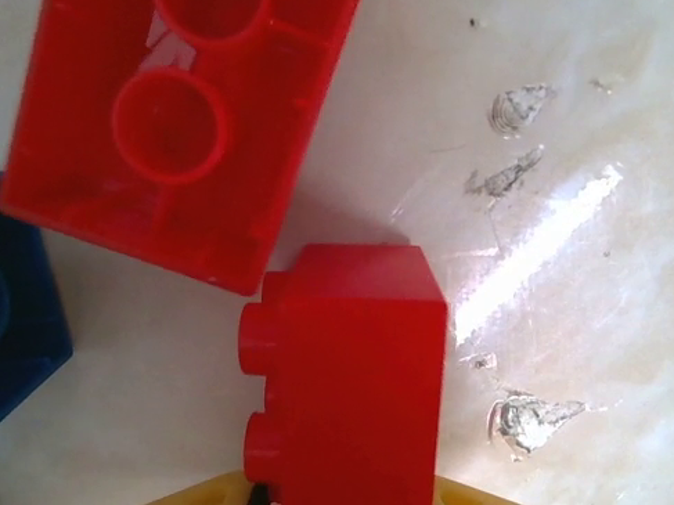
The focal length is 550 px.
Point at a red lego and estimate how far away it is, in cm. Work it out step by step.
Pixel: (179, 79)
Opposite edges: (38, 39), (310, 131)
Size in pixels = √((310 − 38)² + (131 − 39)²) = 287 px
Physical size ≈ 3.2 cm
Depth = focal length × physical size ÷ size in pixels = 550 × 3.2 ÷ 287 = 6.1 cm
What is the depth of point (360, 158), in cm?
8.6
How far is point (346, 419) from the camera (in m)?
0.06
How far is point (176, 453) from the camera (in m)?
0.10
